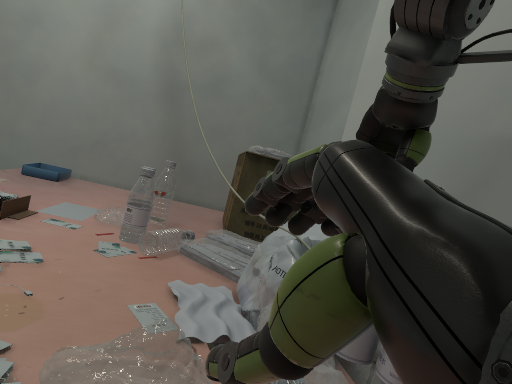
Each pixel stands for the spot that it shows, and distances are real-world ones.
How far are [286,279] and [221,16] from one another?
200.3cm

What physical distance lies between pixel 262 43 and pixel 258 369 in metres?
1.996

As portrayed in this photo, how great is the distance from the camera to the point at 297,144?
200.4 centimetres

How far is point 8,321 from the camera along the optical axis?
1.389ft

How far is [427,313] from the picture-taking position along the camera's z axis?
0.229 feet

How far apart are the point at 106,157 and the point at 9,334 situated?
1522 millimetres

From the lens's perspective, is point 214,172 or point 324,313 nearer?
point 324,313

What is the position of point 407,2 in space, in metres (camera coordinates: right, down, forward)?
(0.132, -0.166, 0.289)

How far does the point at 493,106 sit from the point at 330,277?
426 mm

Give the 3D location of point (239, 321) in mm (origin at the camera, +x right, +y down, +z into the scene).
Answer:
(-28, 220, 561)

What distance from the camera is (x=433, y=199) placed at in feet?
0.302

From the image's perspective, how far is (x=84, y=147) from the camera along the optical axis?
5.774 feet

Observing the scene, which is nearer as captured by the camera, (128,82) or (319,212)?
(319,212)

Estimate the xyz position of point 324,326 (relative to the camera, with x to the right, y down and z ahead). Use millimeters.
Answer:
(20, 40, 98)

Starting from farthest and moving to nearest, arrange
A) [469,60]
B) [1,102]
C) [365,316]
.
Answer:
[1,102], [469,60], [365,316]

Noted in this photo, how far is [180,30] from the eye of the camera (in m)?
1.796

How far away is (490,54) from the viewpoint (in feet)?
0.982

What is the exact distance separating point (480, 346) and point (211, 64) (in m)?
1.957

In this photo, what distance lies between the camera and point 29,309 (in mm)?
461

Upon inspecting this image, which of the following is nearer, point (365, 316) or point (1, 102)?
point (365, 316)

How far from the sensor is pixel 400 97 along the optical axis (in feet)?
1.083

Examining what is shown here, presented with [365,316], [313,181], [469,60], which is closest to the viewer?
[365,316]

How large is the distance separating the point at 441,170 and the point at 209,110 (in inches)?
61.79
